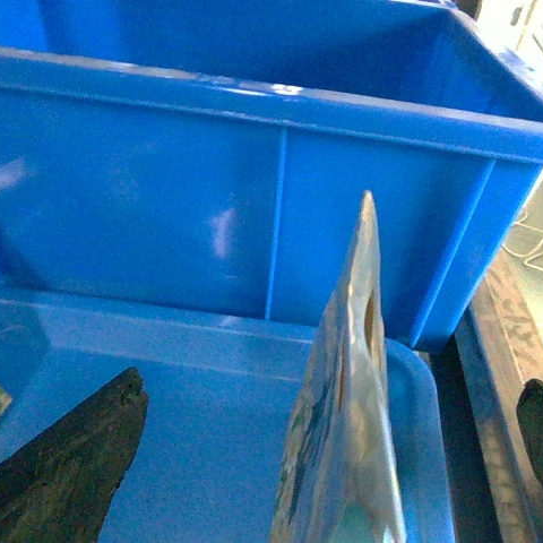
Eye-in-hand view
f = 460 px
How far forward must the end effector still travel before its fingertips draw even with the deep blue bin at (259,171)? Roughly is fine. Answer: Around 14 centimeters.
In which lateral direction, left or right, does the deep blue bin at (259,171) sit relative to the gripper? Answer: Left.
